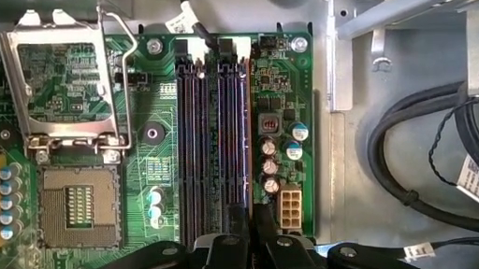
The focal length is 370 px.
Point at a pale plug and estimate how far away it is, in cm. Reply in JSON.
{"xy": [285, 207], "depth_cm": 17.6}
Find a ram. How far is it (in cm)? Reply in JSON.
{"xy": [243, 144], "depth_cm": 17.2}
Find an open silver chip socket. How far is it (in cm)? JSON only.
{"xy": [66, 127], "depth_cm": 17.8}
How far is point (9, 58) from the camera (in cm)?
16.5
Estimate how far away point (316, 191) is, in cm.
19.7
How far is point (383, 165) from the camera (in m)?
0.195
